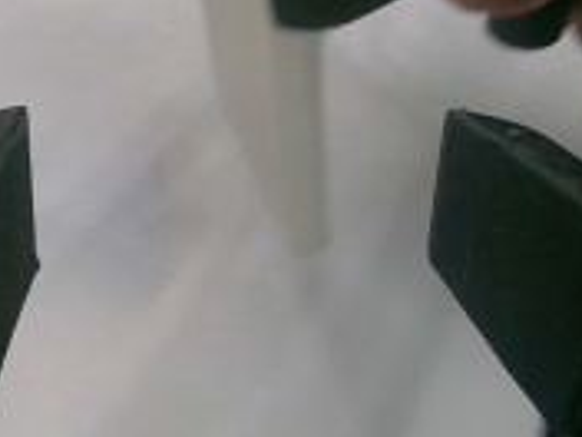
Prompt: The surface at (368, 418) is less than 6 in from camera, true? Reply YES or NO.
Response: NO.

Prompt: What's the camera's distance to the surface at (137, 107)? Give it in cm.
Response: Around 27.1 cm.

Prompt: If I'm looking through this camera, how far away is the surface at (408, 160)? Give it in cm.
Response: The surface at (408, 160) sits about 32.2 cm away.

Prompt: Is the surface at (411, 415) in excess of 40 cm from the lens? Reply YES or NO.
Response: NO.

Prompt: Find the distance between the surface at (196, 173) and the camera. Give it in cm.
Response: 26.7 cm, roughly.

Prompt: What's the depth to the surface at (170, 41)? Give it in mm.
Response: Roughly 299 mm.

